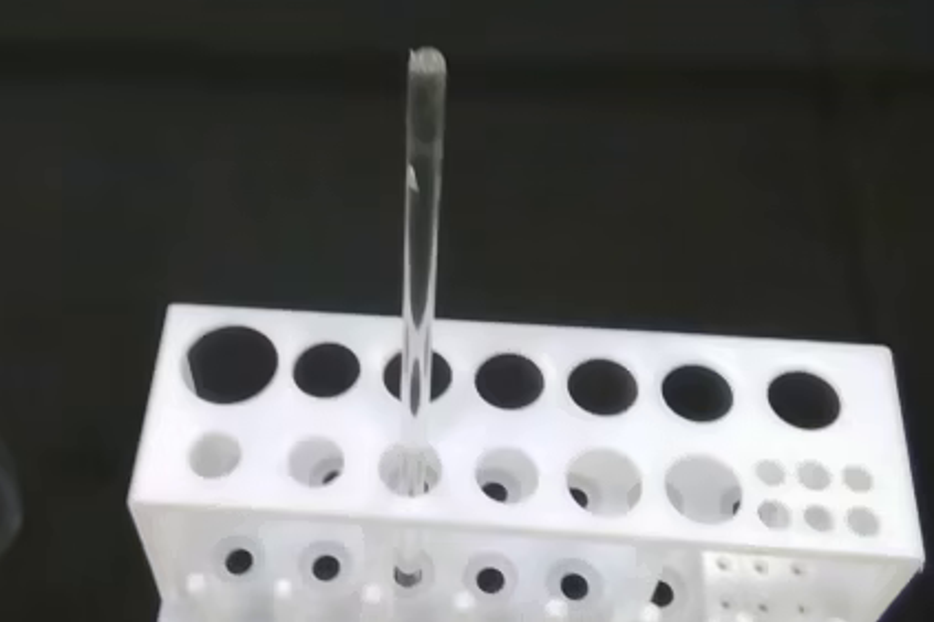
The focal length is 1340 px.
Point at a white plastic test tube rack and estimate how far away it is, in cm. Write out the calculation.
Pixel: (522, 528)
Edge pixels: (130, 506), (923, 556)
Size in the image = sqrt((923 - 130)^2 + (556 - 506)^2) = 795 px
Actual size: about 22.5 cm
Depth = focal length * actual size / size in the image = 1340 * 22.5 / 795 = 37.9 cm
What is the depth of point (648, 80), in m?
0.606
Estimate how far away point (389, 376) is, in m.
0.421
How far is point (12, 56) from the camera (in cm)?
62.4
